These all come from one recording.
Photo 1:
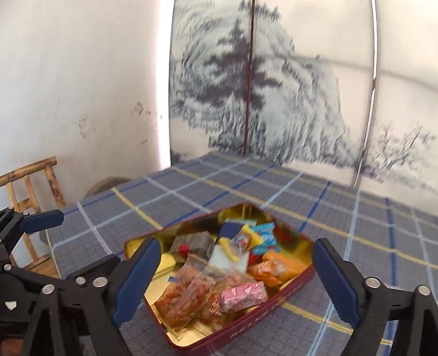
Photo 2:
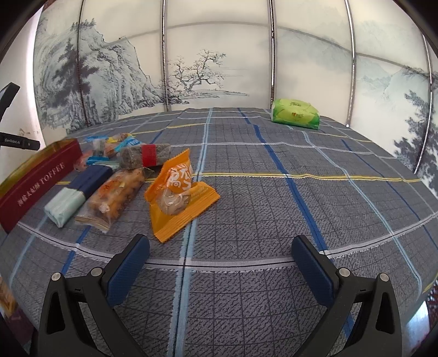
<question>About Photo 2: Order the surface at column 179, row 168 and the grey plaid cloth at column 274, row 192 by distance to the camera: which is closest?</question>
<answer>surface at column 179, row 168</answer>
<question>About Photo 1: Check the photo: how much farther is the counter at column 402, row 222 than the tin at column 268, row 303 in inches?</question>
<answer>7.3</answer>
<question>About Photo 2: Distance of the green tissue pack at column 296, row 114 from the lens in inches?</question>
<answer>14.9</answer>
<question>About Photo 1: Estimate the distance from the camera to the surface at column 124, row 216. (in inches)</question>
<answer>15.7</answer>
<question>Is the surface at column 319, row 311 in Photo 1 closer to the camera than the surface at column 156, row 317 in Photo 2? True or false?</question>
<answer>False</answer>
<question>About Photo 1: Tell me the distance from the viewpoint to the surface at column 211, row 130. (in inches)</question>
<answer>38.4</answer>
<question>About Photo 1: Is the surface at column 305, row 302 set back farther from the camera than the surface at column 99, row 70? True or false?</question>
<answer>False</answer>
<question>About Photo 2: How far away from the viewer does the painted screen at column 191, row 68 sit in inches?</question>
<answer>24.2</answer>
